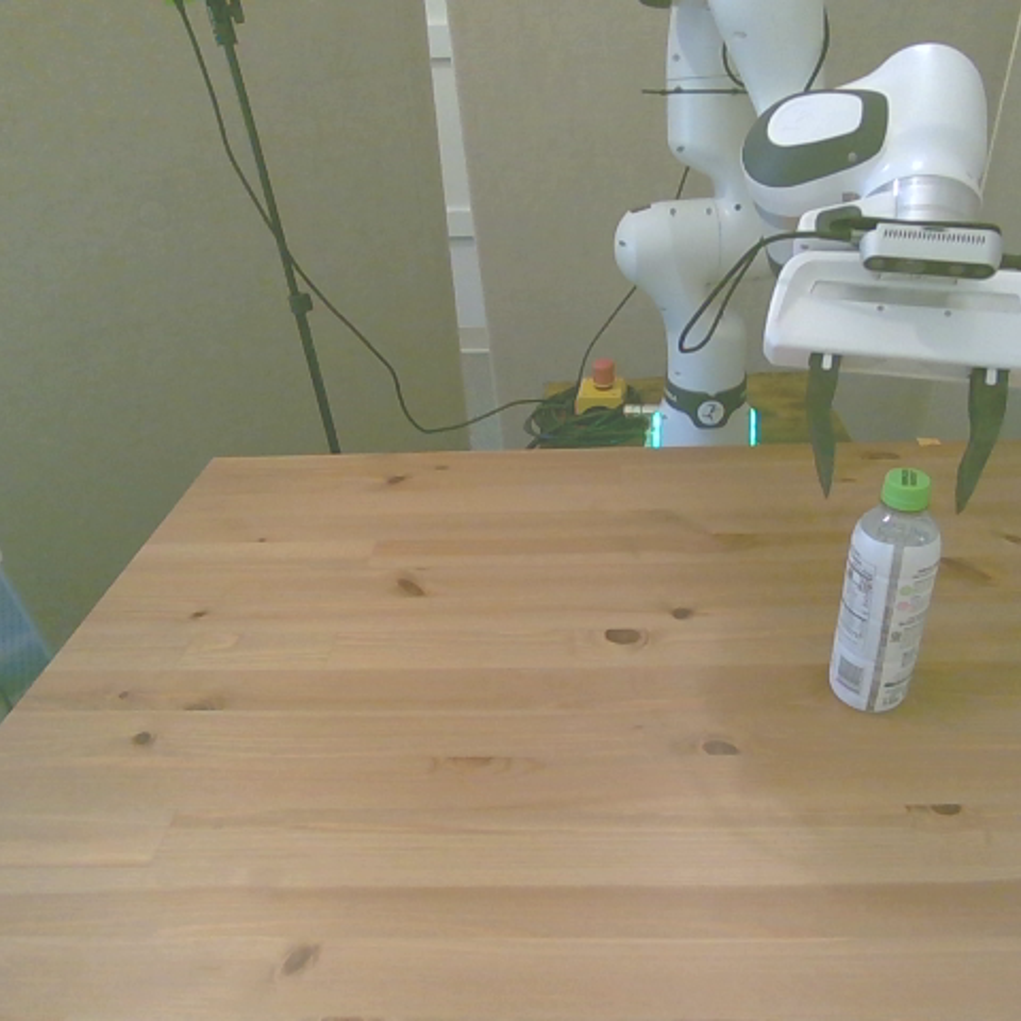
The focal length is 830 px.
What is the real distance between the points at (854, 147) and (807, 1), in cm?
21.6
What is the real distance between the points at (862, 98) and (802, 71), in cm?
18.3
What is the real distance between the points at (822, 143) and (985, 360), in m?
0.195
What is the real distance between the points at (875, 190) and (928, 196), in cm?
4.2
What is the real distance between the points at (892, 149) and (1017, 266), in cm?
12.1
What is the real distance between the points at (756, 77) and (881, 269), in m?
0.292
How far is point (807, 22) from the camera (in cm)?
72.2
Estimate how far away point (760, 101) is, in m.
0.768
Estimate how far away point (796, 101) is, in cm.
61.6
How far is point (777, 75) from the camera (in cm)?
75.2
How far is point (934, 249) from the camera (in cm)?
56.8
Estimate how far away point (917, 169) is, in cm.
57.4
